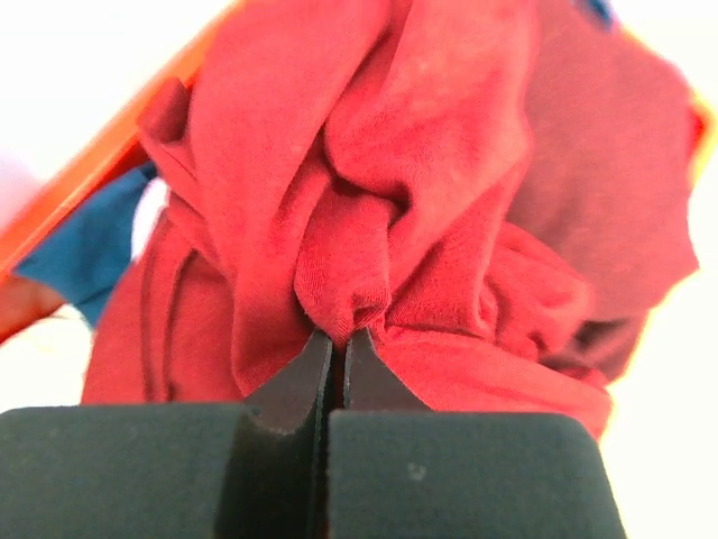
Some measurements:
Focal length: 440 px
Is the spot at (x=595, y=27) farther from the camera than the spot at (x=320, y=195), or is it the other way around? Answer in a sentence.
I think the spot at (x=595, y=27).
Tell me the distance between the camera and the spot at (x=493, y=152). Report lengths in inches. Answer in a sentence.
Its depth is about 5.2 in.
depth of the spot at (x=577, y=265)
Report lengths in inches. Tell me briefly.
Approximately 7.3 in.
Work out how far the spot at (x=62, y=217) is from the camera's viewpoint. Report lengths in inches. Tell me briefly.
Approximately 7.9 in.
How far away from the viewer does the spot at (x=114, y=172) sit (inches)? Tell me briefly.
About 8.3 in from the camera.
